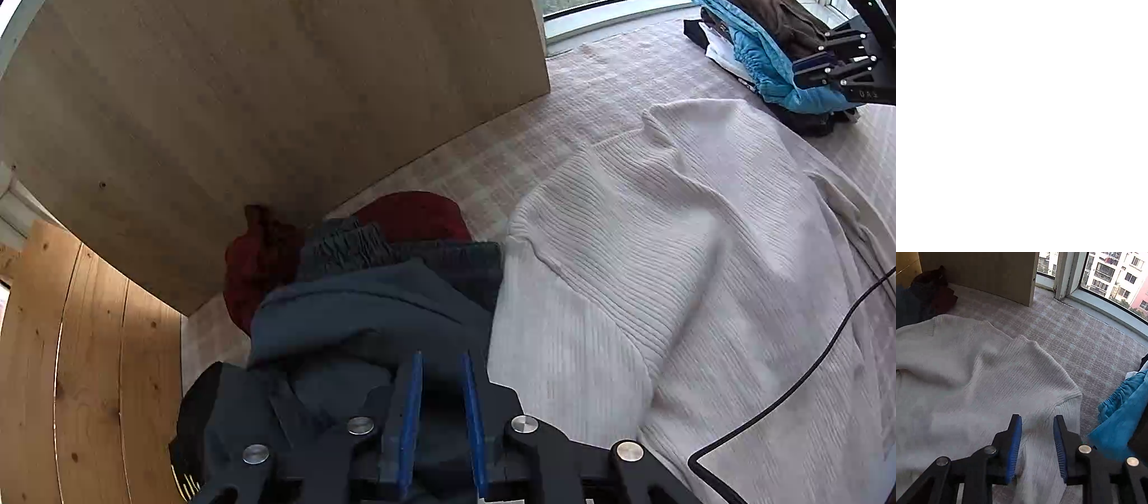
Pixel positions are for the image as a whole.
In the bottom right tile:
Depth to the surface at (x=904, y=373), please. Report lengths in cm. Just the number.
29.6
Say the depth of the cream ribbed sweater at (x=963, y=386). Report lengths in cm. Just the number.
27.9
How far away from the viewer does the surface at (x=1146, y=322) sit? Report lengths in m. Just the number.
0.337
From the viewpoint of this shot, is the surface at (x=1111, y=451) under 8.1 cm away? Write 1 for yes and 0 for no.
0
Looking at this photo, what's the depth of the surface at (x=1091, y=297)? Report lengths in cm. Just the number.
38.4
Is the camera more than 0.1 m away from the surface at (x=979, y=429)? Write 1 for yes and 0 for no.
1
